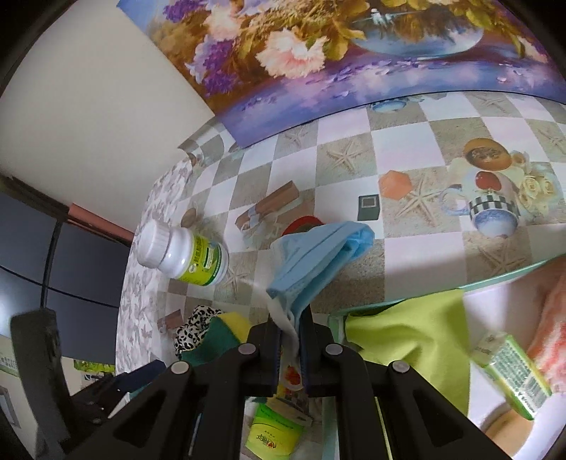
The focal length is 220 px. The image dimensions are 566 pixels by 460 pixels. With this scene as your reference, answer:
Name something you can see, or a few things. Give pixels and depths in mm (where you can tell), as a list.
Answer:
- lime cloth [407,340]: 113 mm
- checkered table [417,142]: 163 mm
- blue face mask [318,255]

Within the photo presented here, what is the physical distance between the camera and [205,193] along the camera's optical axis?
1.153ft

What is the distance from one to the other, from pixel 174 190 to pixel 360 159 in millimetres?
432

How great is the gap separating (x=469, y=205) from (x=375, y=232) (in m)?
0.086

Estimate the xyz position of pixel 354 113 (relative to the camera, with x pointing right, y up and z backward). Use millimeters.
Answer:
(82, 164, -217)

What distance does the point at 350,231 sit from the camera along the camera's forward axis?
0.411 feet

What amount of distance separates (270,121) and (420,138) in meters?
0.200

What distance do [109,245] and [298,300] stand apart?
1544 mm

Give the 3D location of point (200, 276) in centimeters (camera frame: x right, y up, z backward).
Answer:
(-9.6, -3.1, -22.8)

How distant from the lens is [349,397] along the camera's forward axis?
0.052m

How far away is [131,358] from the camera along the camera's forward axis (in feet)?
1.229

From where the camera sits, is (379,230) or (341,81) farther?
(341,81)

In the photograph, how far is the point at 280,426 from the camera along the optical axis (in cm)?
13.4

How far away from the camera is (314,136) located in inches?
9.51

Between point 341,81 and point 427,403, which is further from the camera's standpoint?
point 341,81

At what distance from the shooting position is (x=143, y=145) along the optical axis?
0.462 metres

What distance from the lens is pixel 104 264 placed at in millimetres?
1040

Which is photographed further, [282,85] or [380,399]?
[282,85]
